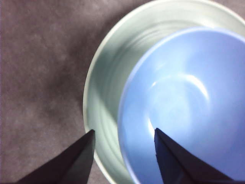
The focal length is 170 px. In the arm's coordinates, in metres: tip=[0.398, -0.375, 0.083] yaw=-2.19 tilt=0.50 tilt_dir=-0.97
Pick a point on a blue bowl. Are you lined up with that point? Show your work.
Blue bowl: pixel (184, 103)
Spot straight below the gripper: (126, 134)
Offset right in the image ≈ 0.070 m
Offset up in the image ≈ 0.024 m
Image right, in the arm's axes = (cos(yaw), sin(yaw)) = (cos(-2.19), sin(-2.19)) = (-0.580, -0.814)
Image up, in the arm's axes = (-sin(yaw), cos(yaw)) = (0.814, -0.580)
Move = offset right · image right + offset up · image up = 0.070 · (-0.580, -0.814) + 0.024 · (0.814, -0.580) = (-0.021, -0.071) m
Goal = tip + move = (0.398, -0.375) + (-0.021, -0.071) = (0.377, -0.446) m
Length of the move = √((-0.021)² + (-0.071)²) = 0.074 m
Lined up (within 0.02 m)? 0.074 ≥ 0.02, so no
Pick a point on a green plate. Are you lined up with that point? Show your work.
Green plate: pixel (105, 95)
Spot straight below the gripper: (126, 134)
Offset right in the image ≈ -0.013 m
Offset up in the image ≈ 0.031 m
Image right, in the arm's axes = (cos(yaw), sin(yaw)) = (cos(-2.19), sin(-2.19)) = (-0.580, -0.814)
Image up, in the arm's axes = (-sin(yaw), cos(yaw)) = (0.814, -0.580)
Move = offset right · image right + offset up · image up = -0.013 · (-0.580, -0.814) + 0.031 · (0.814, -0.580) = (0.033, -0.007) m
Goal = tip + move = (0.398, -0.375) + (0.033, -0.007) = (0.431, -0.382) m
Length of the move = √(0.033² + (-0.007)²) = 0.034 m
Lined up (within 0.02 m)? 0.034 ≥ 0.02, so no
